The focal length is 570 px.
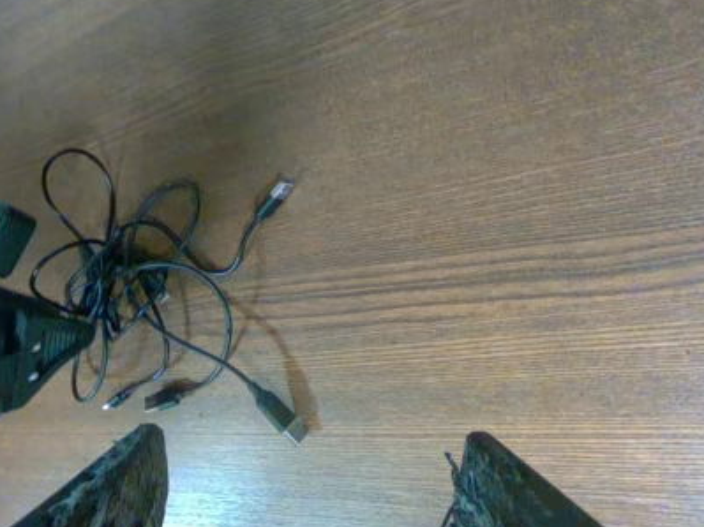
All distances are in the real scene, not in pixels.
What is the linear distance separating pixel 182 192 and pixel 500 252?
0.776 feet

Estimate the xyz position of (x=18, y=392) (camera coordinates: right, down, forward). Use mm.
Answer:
(-216, 83, 358)

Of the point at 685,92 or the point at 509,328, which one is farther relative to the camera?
the point at 509,328

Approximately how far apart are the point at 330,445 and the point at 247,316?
0.10m

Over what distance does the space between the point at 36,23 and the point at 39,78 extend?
51 mm

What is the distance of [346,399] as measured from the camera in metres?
0.37

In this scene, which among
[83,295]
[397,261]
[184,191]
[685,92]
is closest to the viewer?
[685,92]

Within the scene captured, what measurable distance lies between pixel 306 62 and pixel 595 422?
27.1cm

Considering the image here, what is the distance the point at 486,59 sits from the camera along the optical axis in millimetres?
318

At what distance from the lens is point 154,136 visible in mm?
433

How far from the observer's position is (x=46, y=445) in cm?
50.8

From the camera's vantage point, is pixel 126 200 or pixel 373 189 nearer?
pixel 373 189

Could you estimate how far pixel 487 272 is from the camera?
1.061ft

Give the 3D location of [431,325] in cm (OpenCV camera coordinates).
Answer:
(4.6, 3.6, 33.9)

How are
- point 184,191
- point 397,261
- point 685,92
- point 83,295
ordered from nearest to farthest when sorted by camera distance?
point 685,92
point 397,261
point 184,191
point 83,295

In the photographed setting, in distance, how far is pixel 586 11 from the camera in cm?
29.5

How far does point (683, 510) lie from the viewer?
0.937 feet

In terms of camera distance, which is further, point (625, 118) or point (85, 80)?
point (85, 80)

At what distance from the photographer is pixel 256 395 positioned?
0.40 m

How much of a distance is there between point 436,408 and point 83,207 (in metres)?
0.34

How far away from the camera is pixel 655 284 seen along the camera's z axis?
11.30 inches

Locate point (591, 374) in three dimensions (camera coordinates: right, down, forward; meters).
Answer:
(0.122, 0.057, 0.301)

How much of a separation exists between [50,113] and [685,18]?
18.86 inches
